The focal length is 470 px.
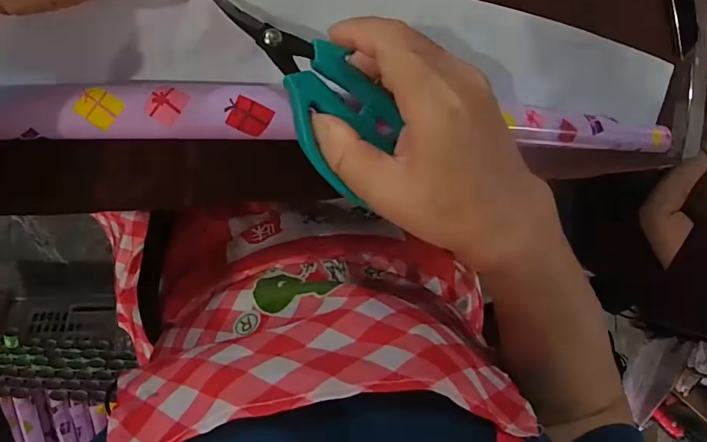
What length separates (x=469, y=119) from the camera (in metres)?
0.199

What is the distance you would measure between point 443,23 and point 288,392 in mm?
239

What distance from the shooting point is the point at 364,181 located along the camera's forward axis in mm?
220

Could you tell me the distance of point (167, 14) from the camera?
0.217m

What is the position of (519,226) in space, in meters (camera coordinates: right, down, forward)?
(0.087, 0.004, 0.231)

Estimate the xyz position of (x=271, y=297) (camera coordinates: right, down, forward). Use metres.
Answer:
(-0.052, 0.050, 0.300)

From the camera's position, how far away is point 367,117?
9.43 inches

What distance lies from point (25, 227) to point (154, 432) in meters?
0.994

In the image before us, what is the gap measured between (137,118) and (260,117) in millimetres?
66

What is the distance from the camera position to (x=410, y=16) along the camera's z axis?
275 mm

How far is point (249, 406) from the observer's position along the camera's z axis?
0.564ft

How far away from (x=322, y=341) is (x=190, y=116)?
0.132m

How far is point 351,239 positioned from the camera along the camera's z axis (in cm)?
38.9

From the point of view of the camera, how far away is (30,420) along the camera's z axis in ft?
1.680

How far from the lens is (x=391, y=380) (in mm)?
179

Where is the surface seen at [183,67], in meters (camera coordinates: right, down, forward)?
(-0.092, -0.086, 0.239)
